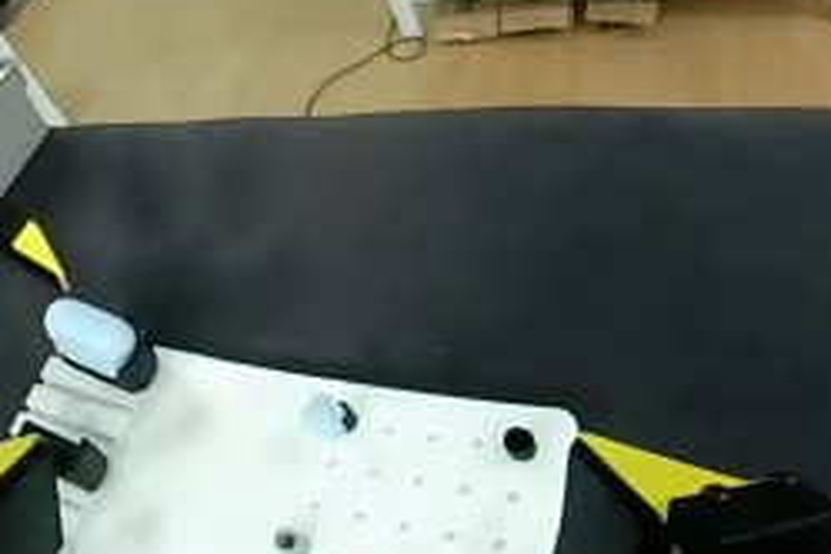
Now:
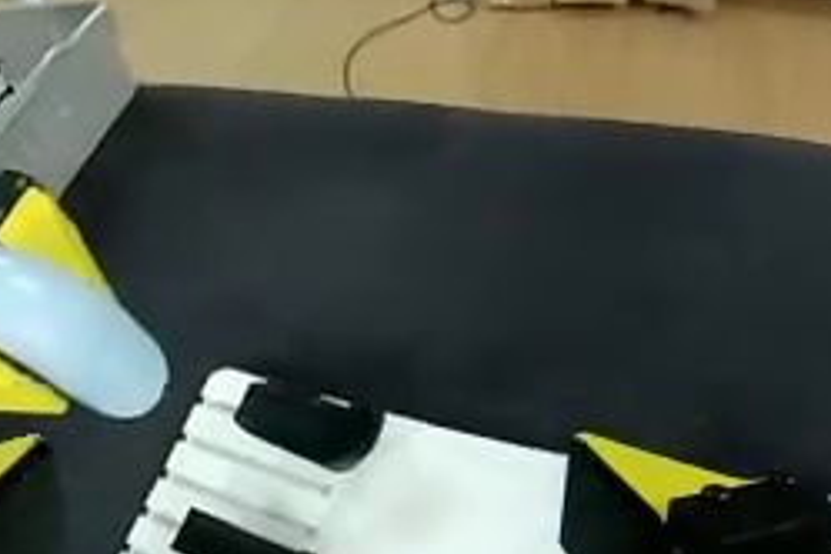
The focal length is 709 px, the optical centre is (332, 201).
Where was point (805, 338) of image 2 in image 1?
[531, 269]
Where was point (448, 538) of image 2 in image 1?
[208, 437]
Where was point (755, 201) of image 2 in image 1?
[504, 160]
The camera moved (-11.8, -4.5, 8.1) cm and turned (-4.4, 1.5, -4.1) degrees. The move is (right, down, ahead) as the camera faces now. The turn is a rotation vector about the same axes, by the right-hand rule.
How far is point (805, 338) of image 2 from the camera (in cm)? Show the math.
Same point in image 1: (531, 269)
Lens distortion: too large to triangulate
Estimated depth ≈ 25.0 cm
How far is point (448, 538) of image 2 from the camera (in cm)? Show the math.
Same point in image 1: (208, 437)
Lens distortion: too large to triangulate
Estimated depth ≈ 24.4 cm
